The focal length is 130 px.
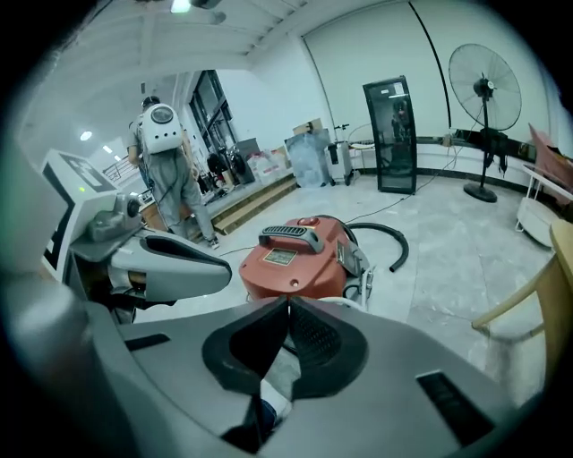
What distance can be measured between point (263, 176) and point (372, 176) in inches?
73.11

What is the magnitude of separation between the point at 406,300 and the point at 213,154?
22.068 ft

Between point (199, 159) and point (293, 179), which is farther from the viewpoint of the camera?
point (199, 159)

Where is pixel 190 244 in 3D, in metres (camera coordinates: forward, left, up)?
(0.131, 0.111, -0.016)

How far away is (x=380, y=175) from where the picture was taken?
1192 mm

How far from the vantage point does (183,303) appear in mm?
834

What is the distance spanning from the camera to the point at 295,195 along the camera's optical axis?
199.0cm

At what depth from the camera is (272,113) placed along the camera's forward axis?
7.403 ft

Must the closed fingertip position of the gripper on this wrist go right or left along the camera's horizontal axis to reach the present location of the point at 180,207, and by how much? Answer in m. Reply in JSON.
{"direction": "left", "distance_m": 1.100}

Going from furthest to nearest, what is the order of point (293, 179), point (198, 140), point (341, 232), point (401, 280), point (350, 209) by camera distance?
point (198, 140) > point (293, 179) > point (350, 209) > point (401, 280) > point (341, 232)

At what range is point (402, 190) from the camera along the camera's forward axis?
109.4 cm

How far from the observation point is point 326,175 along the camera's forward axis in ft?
6.412

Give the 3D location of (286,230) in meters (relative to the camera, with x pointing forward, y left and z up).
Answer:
(0.266, 0.006, -0.001)

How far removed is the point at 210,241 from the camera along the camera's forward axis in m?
1.378

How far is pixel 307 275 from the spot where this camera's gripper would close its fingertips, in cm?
10.6

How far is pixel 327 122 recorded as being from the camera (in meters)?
1.834

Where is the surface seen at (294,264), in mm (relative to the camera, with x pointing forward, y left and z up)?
(233, -9, -61)

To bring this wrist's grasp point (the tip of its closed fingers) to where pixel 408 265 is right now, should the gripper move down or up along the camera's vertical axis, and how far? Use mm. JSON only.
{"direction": "down", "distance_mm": 132}

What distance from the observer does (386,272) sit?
58.1 cm

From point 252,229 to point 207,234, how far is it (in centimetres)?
50.9

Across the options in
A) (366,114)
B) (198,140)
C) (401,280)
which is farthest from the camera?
(198,140)

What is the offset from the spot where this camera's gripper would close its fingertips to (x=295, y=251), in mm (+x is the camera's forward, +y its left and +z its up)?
(154, -18, 10)

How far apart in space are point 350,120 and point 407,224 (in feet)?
6.603

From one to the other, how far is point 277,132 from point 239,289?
9.881ft

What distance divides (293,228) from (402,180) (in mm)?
1453

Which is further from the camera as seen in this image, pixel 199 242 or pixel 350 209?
pixel 199 242

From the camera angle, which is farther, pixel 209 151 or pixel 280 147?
pixel 209 151
